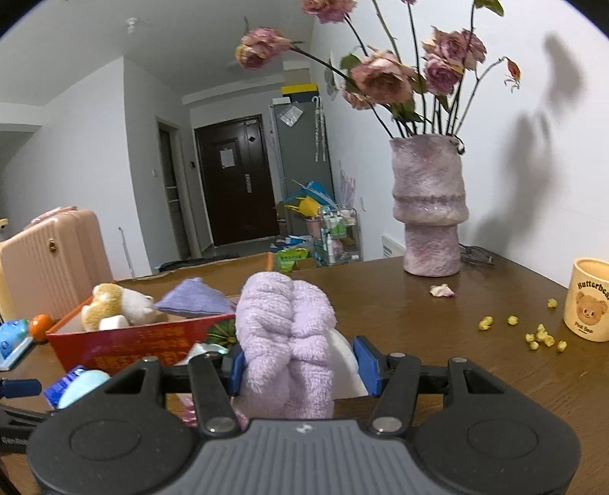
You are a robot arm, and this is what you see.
Seen from the camera, the box at pixel (126, 343) lies at a depth of 27.2 cm.
Comparing the spot at (149, 120) and the spot at (385, 144), the more distant object is the spot at (149, 120).
The lilac fluffy cloth at pixel (286, 335) lies at roughly 12.7 cm from the camera.
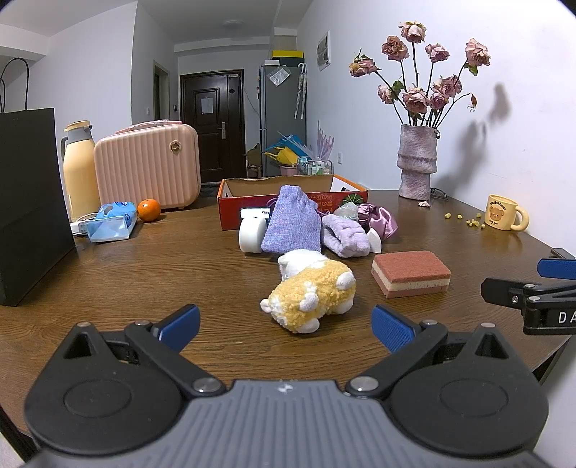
Seen from the camera, the ribbed pink hard-shell case at pixel (148, 173) lies at a depth of 64.3 cm.
Comparing the blue tissue pack at pixel (112, 223) and the round-edged table at pixel (144, 266), the more distant object is the blue tissue pack.
The rust-red layered sponge at pixel (410, 274) lies at roughly 32.3 cm from the camera.
